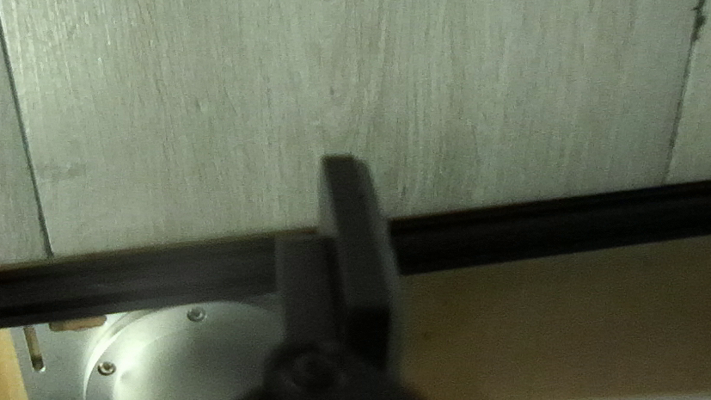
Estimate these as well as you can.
Question: Estimate the distance from the camera to pixel (526, 288). [inches] Round it. Format: JSON
Answer: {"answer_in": 20}

Question: How far into the scene is pixel (273, 181), counting from the camera, in inches? Round it. Format: JSON
Answer: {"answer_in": 17}

Question: how about pixel (540, 183), is it farther than 39 inches from the camera
Format: JSON
Answer: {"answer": false}

Question: If I drew a straight line from pixel (273, 181) to pixel (540, 183), how long would it be, in inches? Round it. Format: JSON
Answer: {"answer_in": 5}

Question: Please tell me the depth of pixel (610, 218) as seen from the camera. [inches] Round it. Format: JSON
Answer: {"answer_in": 19}

Question: Next, the distance between pixel (672, 107) and pixel (290, 125). [inches] Round it. Format: JSON
Answer: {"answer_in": 7}

Question: Is pixel (221, 69) more than 8 inches from where the picture was taken? Format: JSON
Answer: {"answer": true}

Question: Please tell me the depth of pixel (672, 107) as seen from the camera. [inches] Round it. Format: JSON
Answer: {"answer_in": 18}

